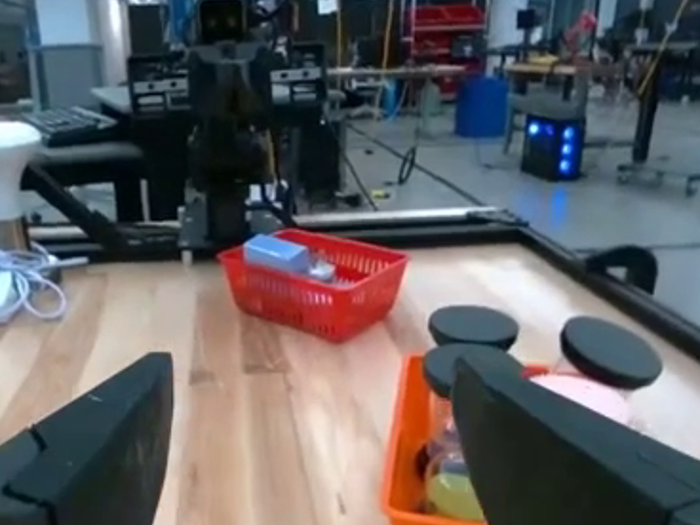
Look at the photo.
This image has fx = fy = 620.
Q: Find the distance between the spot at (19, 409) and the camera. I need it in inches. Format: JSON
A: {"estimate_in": 16.6}
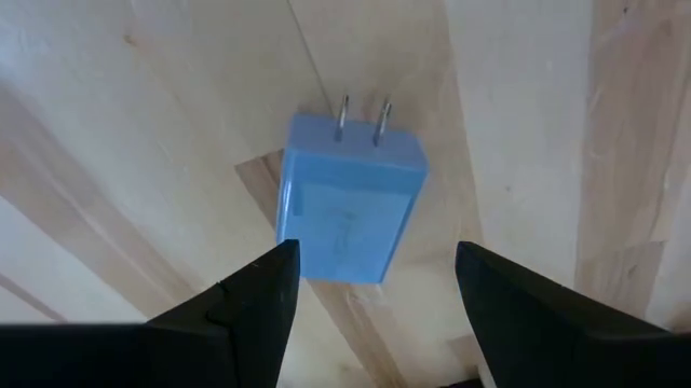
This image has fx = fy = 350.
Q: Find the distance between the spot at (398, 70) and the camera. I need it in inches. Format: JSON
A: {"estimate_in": 4.5}
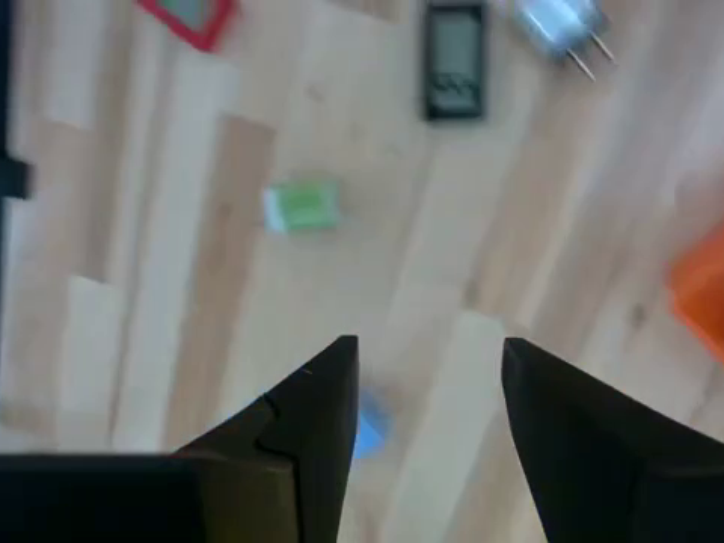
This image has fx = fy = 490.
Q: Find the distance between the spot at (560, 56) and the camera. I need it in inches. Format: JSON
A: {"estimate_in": 9.5}
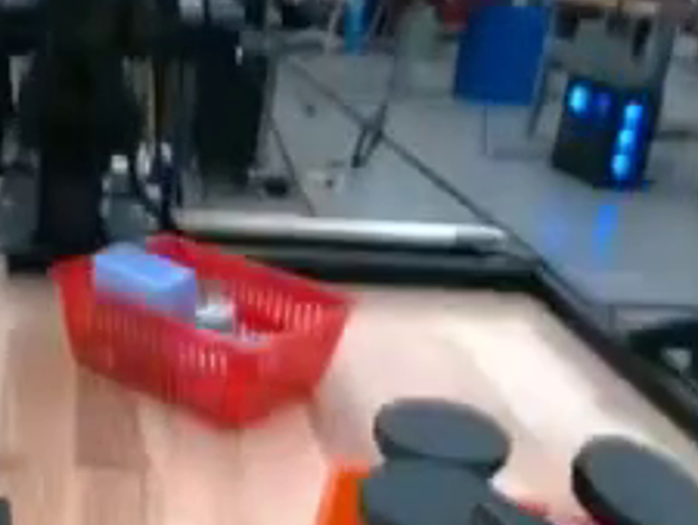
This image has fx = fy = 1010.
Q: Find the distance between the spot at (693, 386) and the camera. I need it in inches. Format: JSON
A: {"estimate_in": 26.3}
